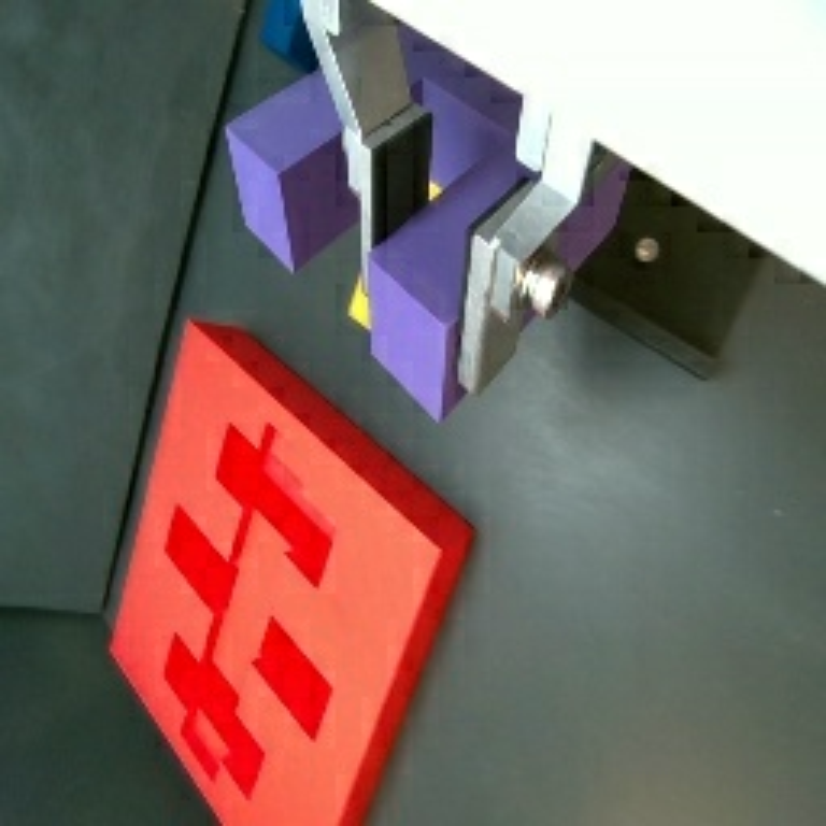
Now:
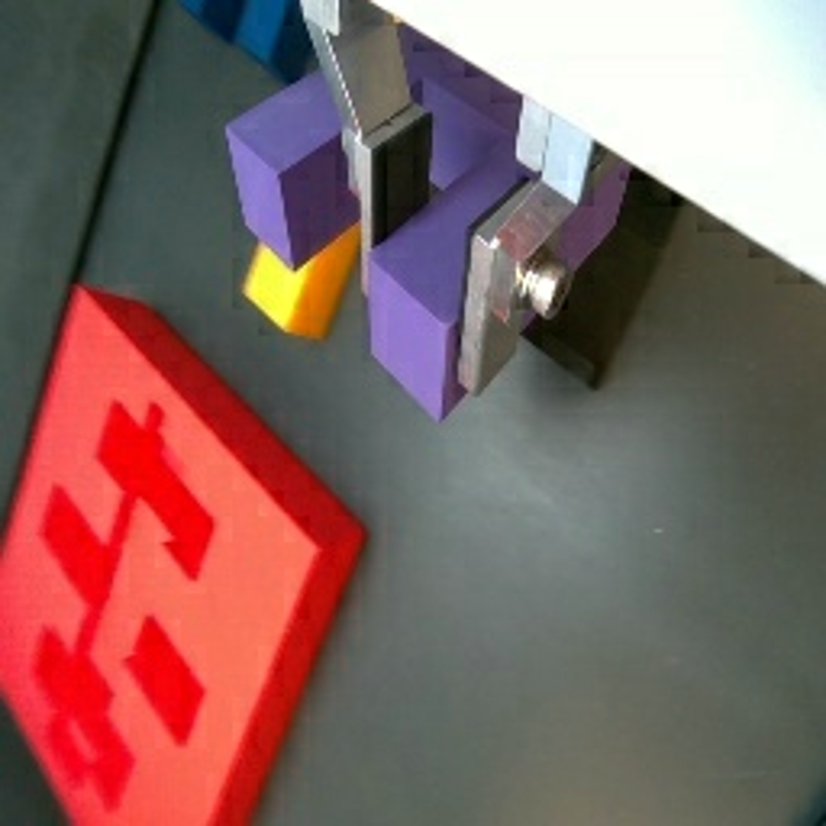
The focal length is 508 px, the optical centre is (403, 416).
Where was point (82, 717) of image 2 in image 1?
[212, 717]
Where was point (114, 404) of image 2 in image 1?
[229, 428]
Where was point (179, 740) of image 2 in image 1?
[308, 735]
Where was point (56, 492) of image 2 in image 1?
[176, 510]
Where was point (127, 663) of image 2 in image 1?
[254, 664]
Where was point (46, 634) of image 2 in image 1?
[175, 641]
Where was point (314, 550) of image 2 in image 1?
[437, 551]
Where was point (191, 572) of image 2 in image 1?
[313, 579]
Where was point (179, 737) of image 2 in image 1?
[308, 732]
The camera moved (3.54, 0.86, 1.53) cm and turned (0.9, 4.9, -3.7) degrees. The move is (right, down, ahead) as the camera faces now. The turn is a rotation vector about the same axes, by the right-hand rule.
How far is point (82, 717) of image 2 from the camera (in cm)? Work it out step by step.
In image 1: (212, 717)
Lens distortion: small, but non-square pixels can throw off triangulation
Estimated depth ≈ 35.7 cm
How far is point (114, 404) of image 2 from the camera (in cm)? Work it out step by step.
In image 1: (229, 428)
Lens distortion: small
Corrected for the turn = (229, 428) rotated by (-0.9, -4.9, 3.7) degrees = (178, 423)
Shift in x = 178 - 114 = 64 px
Pixels from centre = 178 - 403 = -225 px
Depth = (focal length · move right - pixels from centre · move ahead) / shift = (508 · 3.54 - (-225) · 1.53) / 64 = (1798.32 - (-344.25)) / 64 = 2142.57 / 64 = 33.5 cm
